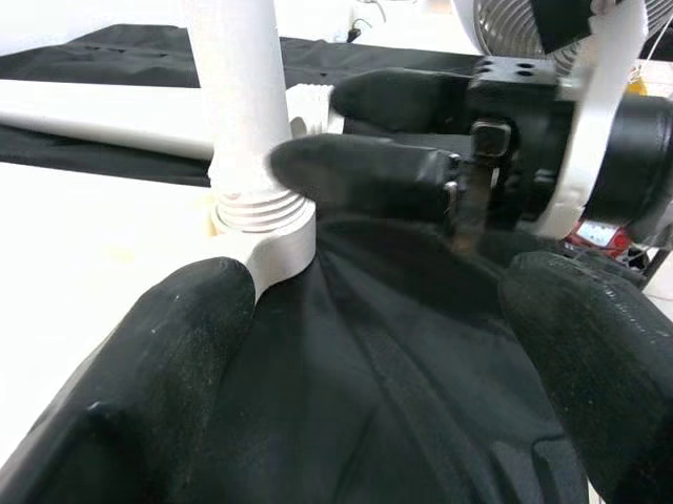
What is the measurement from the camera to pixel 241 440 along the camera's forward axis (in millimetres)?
148

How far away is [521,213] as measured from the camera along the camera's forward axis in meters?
0.141

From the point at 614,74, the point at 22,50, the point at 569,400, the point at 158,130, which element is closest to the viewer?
the point at 569,400

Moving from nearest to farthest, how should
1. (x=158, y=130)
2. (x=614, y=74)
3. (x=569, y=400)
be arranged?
(x=569, y=400) → (x=614, y=74) → (x=158, y=130)

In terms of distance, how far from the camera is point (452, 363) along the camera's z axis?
6.85 inches

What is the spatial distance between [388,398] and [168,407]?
0.114m

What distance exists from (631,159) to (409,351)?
0.347 ft

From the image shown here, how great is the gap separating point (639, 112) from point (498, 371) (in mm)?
106

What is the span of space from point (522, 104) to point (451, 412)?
0.112 metres

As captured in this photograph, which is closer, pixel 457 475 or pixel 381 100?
pixel 457 475

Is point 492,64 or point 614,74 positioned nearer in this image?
point 614,74

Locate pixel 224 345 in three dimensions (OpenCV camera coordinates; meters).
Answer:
(-0.024, 0.019, 0.082)

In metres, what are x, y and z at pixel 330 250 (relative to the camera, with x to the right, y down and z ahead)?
(-0.008, 0.000, 0.222)

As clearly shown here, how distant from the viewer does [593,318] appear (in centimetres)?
6.9

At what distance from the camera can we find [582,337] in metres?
0.071

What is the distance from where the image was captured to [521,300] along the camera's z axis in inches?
3.58

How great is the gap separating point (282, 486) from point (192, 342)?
0.093 m

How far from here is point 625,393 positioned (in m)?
0.062

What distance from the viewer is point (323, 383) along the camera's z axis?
6.52 inches

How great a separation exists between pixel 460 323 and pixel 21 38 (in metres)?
0.551

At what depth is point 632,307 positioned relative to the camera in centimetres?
6.7

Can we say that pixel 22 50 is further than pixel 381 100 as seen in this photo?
Yes

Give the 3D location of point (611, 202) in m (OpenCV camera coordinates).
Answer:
(0.087, -0.016, 0.137)
